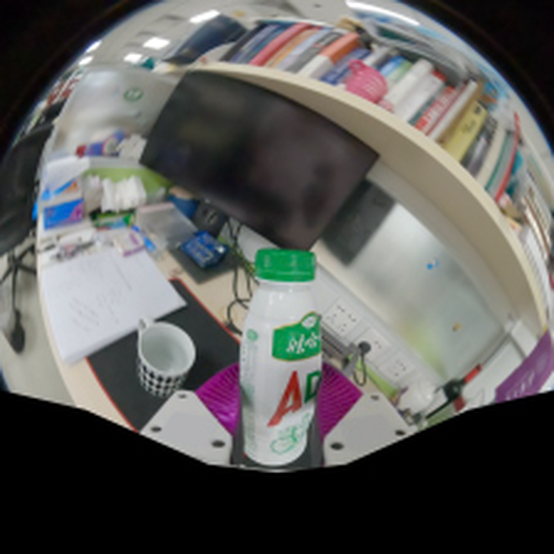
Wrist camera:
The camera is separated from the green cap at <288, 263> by 4.1 in.
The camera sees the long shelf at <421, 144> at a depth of 8.1 in.
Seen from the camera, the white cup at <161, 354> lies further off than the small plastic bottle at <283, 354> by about 7.3 in.
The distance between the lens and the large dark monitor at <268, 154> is 17.0 in.
